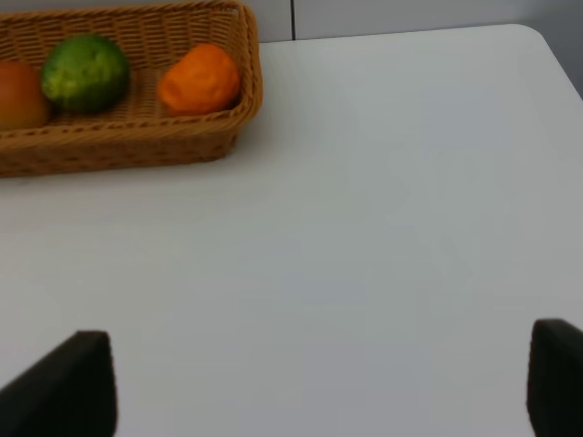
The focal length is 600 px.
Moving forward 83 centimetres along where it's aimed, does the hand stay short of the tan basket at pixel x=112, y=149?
no
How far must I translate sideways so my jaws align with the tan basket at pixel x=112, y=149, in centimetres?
left 16.2 centimetres
